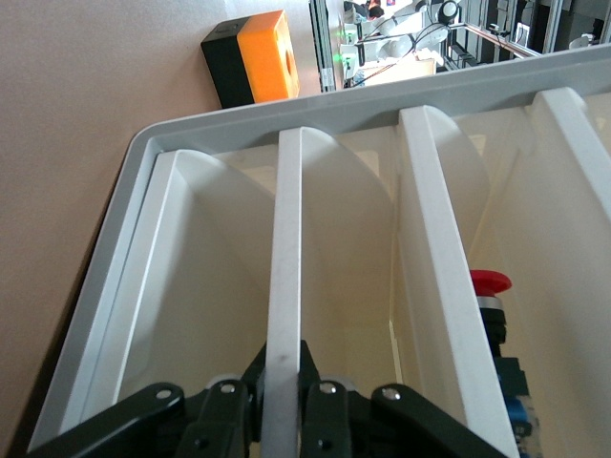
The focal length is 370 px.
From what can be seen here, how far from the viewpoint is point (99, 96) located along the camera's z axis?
183mm

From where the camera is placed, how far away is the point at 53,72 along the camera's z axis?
15.7 cm

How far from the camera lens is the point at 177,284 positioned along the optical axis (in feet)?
0.636

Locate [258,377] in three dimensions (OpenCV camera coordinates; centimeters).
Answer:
(-1.8, 5.1, 13.0)

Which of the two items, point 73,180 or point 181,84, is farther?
point 181,84

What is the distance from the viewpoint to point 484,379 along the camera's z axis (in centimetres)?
11.2

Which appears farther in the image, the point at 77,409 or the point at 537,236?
the point at 537,236

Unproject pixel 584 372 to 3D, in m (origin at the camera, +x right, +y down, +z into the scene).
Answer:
(0.121, 0.061, 0.161)

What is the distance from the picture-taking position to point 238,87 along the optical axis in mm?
329

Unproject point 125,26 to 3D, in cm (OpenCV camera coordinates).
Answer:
(-10.4, -11.8, 20.8)

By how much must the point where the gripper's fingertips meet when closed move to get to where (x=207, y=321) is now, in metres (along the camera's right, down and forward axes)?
(-0.051, -0.009, 0.061)

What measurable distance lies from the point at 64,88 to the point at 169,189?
62 millimetres

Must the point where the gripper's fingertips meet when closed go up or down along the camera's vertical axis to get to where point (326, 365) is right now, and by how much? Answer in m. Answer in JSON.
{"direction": "down", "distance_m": 0.055}

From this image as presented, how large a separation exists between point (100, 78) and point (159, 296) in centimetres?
11.4

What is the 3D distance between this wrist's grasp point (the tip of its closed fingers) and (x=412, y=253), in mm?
81

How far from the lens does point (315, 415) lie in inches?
3.90

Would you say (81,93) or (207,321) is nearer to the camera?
(81,93)

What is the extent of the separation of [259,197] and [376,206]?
3.01 inches

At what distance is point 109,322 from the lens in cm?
15.1

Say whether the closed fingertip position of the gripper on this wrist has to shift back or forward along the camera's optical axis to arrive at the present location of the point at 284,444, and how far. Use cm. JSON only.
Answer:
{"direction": "back", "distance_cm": 4.5}

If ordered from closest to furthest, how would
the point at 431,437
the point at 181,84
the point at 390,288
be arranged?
the point at 431,437
the point at 181,84
the point at 390,288

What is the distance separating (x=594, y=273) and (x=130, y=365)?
191 millimetres

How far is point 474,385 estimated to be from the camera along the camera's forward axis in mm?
111

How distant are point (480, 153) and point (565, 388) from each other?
13.0 cm

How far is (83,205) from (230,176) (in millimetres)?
82

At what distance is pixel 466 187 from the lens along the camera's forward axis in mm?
236

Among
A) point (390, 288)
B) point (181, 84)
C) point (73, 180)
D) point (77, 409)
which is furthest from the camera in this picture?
point (390, 288)
